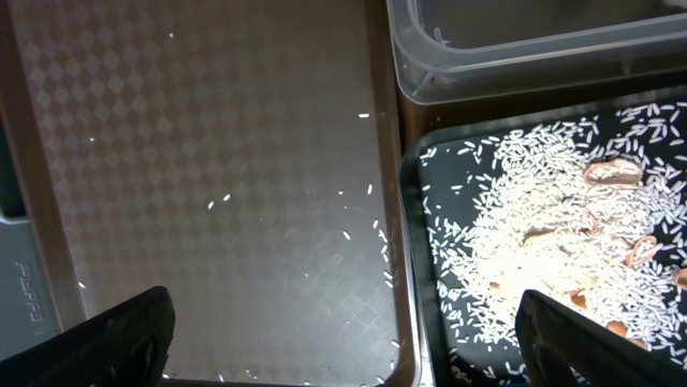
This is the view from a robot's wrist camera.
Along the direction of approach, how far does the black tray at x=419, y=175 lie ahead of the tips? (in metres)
0.133 metres
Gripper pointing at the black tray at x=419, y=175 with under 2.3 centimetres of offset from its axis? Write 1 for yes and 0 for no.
0
